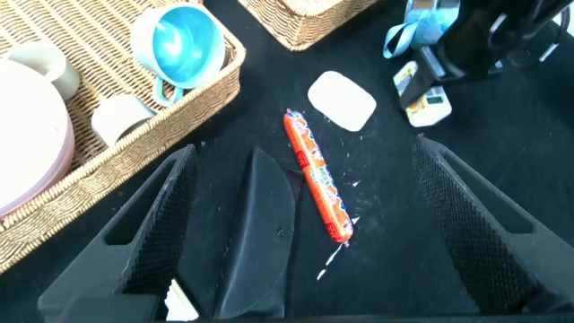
camera to the surface at (117, 33) distance pls
[metres] Roughly is fine. Answer in a sentence.
The range from the camera to the surface at (117, 33) is 0.37 m.
Guess how far the surface at (544, 35) is from the lens. [metres] Roughly is fine. Answer in a sentence.
The surface at (544, 35) sits 0.55 m from the camera.
What distance separates the surface at (100, 72) from the camera? [metres] Roughly is fine. Answer in a sentence.
The z-distance from the camera to the surface at (100, 72) is 0.34 m.
Distance of the surface at (94, 109) from camera < 0.18 m? (Y/N)
N
